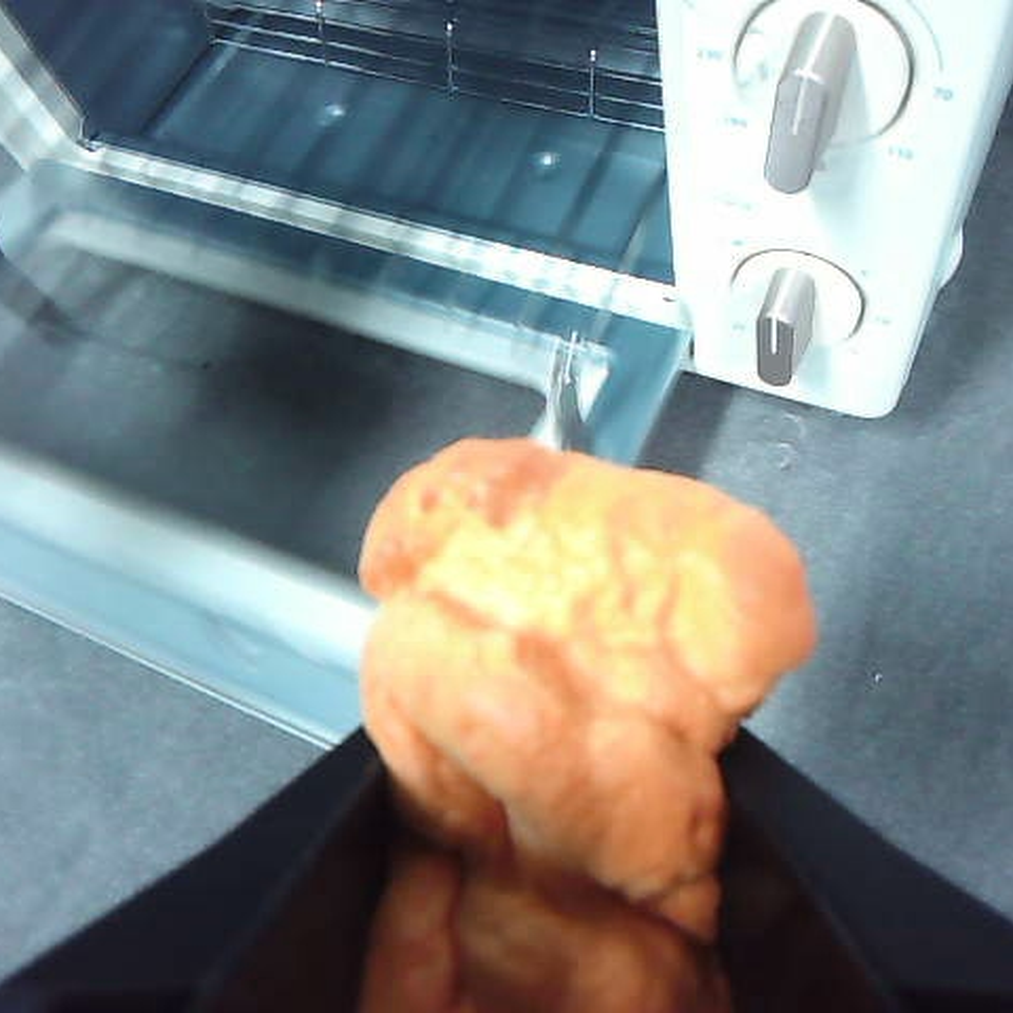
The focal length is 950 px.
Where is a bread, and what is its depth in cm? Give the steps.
Position in the image: (570, 655)
Edge pixels: (366, 725), (737, 725)
Apparent size = 737 - 366 = 371 px
Physical size ≈ 3.8 cm
Depth = focal length * physical size / apparent size = 950 * 3.8 / 371 = 9.7 cm
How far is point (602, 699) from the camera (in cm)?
9.0
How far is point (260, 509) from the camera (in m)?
0.356
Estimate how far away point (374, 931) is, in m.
0.100
